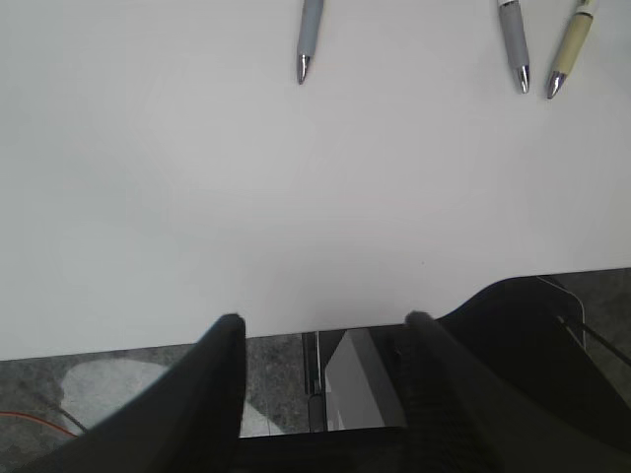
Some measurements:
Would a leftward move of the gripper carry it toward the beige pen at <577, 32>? No
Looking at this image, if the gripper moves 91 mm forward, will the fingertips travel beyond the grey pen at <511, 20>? No
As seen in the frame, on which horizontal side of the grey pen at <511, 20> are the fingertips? Left
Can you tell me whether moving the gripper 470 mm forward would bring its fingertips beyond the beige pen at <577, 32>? Yes
